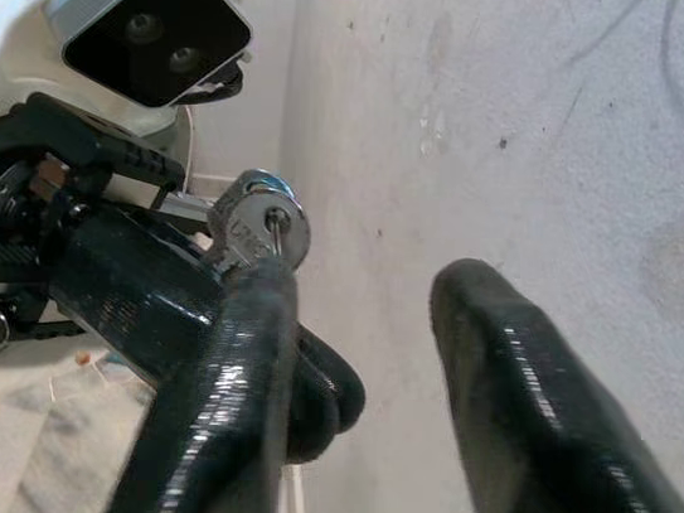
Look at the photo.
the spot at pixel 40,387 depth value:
41.6 inches
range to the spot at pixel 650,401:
8.8 inches
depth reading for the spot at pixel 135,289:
4.5 inches
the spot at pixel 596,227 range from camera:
10.3 inches
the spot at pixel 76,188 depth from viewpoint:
4.8 inches
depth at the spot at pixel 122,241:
4.8 inches
